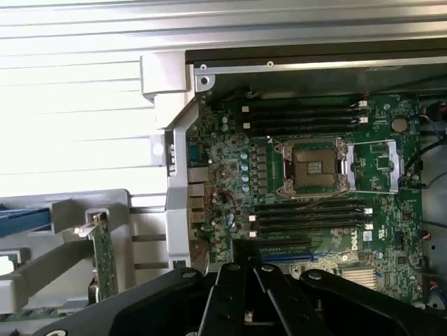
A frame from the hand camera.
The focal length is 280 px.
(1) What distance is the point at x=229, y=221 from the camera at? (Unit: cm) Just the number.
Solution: 36.3
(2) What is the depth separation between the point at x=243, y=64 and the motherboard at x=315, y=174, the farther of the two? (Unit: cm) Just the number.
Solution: 15.3
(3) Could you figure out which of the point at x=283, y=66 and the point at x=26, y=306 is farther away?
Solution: point at x=26, y=306
